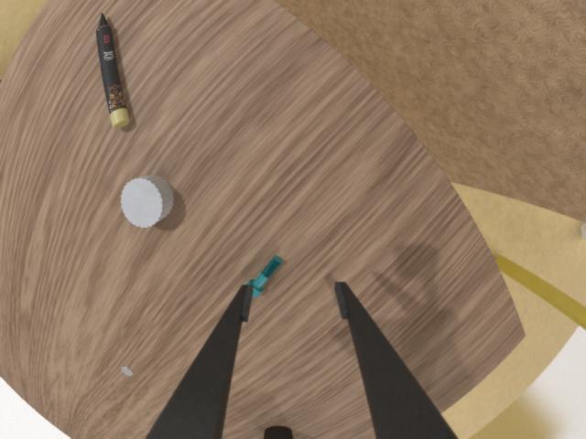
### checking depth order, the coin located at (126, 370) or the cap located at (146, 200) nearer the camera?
Closer: the cap

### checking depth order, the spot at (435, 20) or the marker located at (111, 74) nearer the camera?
Closer: the marker located at (111, 74)

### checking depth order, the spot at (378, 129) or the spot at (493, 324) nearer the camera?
Closer: the spot at (378, 129)

